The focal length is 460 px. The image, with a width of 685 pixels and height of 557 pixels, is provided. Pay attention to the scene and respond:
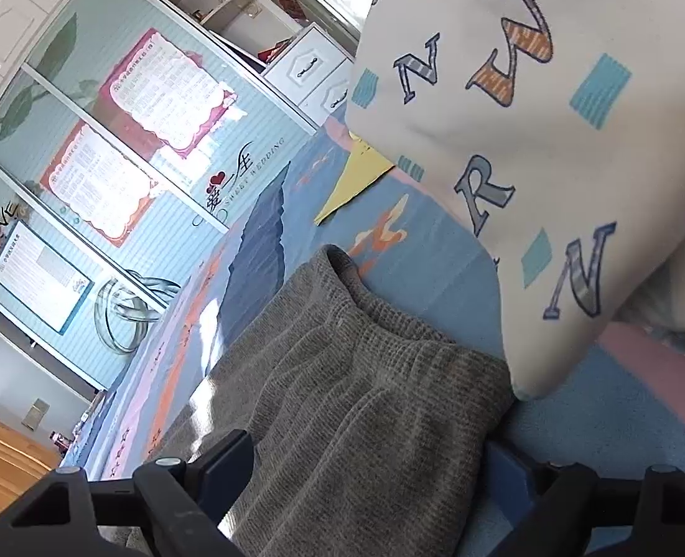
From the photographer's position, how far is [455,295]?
0.232 metres

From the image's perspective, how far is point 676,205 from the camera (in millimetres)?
60

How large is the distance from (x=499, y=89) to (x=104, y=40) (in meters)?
2.646

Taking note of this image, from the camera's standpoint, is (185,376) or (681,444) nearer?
(681,444)

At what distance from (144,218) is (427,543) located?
8.351 ft

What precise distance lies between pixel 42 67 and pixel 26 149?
470 millimetres

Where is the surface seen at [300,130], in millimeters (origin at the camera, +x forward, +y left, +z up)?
(2352, 225, 779)

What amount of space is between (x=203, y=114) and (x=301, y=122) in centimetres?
51.7

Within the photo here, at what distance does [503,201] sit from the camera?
0.107m

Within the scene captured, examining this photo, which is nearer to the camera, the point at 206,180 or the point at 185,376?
the point at 185,376

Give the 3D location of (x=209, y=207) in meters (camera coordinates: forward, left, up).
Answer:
(2.413, 0.710, 0.389)

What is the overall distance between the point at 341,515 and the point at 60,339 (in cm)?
289.7

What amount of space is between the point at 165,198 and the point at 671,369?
99.41 inches

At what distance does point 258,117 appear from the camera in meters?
2.299

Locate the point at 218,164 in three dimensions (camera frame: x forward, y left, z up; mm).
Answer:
(2346, 652, 607)

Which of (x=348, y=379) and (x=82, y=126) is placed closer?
(x=348, y=379)

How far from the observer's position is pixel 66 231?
230.0cm

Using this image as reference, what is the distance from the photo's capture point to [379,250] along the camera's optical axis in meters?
0.352

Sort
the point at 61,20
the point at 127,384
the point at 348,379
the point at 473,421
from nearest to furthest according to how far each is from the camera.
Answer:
the point at 473,421
the point at 348,379
the point at 127,384
the point at 61,20

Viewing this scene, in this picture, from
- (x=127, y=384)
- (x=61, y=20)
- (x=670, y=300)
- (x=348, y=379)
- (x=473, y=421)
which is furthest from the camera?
(x=61, y=20)

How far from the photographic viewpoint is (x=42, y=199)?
7.312ft

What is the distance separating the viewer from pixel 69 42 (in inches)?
77.83

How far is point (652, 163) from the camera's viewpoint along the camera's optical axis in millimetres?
61
